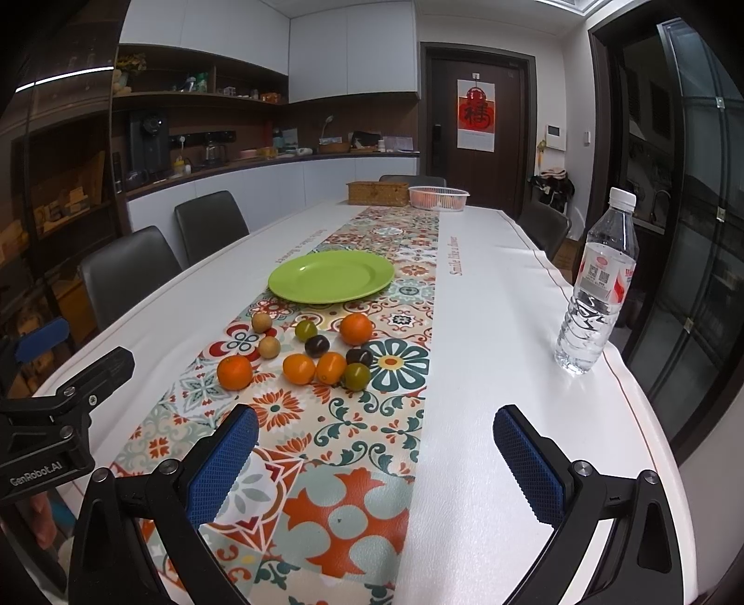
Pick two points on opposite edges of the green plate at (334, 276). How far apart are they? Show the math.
Real size ≈ 21.7 cm
Opposite edges: (268, 285), (392, 268)
Size in the image = √((392 − 268)² + (285 − 268)²) = 125 px
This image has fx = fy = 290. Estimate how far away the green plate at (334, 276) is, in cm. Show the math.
Distance from the camera = focal length × real size ÷ size in the image = 290 × 21.7 ÷ 125 = 50.3 cm
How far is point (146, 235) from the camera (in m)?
0.745
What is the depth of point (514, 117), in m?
1.816
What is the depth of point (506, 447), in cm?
9.4
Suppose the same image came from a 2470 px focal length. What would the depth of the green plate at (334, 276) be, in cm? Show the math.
Distance from the camera = focal length × real size ÷ size in the image = 2470 × 21.7 ÷ 125 = 428.8 cm
